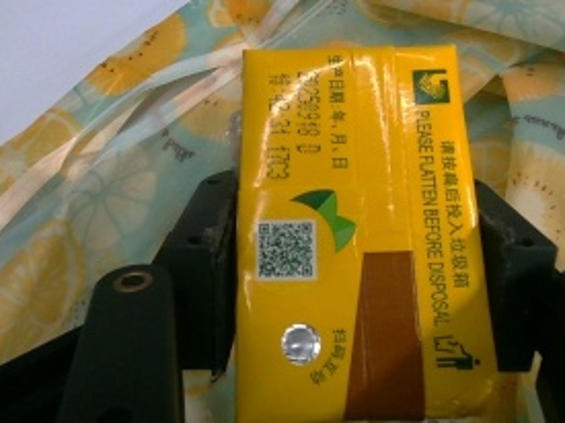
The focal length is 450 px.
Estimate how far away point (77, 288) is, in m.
0.154
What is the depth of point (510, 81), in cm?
16.2
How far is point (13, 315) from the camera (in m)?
0.138
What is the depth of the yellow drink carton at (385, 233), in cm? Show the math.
Actual span: about 4.2 cm
Edges: (236, 237), (478, 231)
Span in the image = sqrt((478 - 236)^2 + (237 - 231)^2) = 242 px
Depth = focal length * actual span / span in the image = 450 * 4.2 / 242 = 7.8 cm
